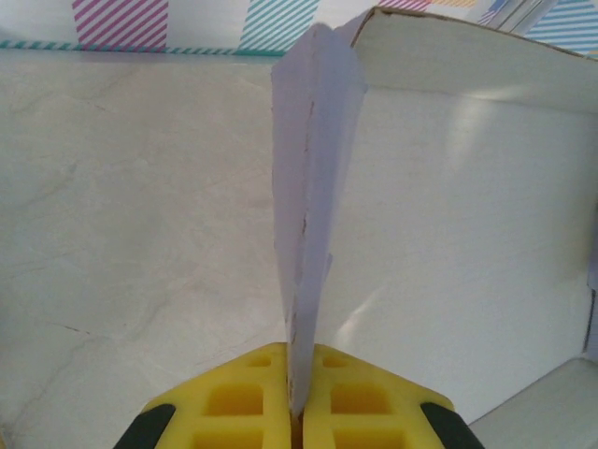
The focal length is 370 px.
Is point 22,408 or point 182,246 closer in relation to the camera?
point 22,408

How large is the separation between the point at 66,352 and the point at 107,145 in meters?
0.18

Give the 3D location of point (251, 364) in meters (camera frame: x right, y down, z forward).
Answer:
(-0.009, 0.030, 0.079)

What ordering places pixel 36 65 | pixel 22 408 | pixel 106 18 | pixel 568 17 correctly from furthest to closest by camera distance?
pixel 568 17 → pixel 106 18 → pixel 36 65 → pixel 22 408

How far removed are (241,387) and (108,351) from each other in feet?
0.79

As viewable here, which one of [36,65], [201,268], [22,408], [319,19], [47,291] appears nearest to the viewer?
[22,408]

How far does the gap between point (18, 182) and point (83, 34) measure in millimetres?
179

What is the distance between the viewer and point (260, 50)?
470mm

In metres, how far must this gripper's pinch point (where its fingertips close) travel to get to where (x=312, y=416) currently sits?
0.03

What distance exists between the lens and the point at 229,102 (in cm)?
40.6

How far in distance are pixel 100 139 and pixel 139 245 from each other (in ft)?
0.36

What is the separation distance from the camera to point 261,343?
310 millimetres

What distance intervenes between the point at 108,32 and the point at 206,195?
207mm

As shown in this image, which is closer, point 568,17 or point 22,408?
point 22,408

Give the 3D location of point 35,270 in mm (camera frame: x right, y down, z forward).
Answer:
(-193, 34, 272)

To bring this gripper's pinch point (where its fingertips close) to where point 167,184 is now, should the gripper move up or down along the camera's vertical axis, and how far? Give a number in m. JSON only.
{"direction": "up", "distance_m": 0.073}

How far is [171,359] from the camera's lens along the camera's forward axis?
281 millimetres

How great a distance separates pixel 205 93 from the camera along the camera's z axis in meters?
0.40

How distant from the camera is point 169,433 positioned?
0.184ft

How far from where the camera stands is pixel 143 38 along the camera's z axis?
15.64 inches

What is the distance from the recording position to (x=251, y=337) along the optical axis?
31.0 centimetres

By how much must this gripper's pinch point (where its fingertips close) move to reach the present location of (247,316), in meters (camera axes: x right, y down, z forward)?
(-0.041, 0.043, 0.223)

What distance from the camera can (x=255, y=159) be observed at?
387 mm

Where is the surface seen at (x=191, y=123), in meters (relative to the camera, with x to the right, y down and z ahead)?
(-0.105, -0.104, 0.376)

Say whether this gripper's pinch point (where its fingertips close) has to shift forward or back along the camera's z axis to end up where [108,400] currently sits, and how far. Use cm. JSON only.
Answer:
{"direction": "forward", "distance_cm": 16.3}

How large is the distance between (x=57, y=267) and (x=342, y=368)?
0.28 m

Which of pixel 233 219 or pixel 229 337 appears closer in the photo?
pixel 229 337
